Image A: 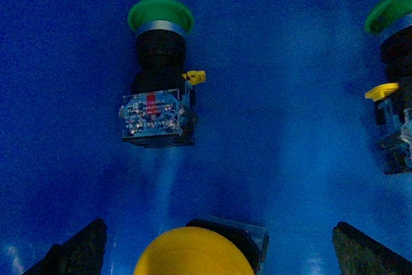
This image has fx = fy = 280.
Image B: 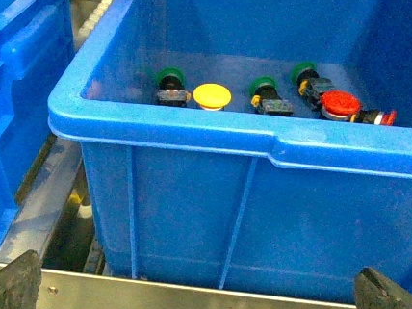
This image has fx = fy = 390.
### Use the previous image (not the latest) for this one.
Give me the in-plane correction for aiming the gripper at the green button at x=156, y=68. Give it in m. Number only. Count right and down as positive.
(-0.028, -0.041)

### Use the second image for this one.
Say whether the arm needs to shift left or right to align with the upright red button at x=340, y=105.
right

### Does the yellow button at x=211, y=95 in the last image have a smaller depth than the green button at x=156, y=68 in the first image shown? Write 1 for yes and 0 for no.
0

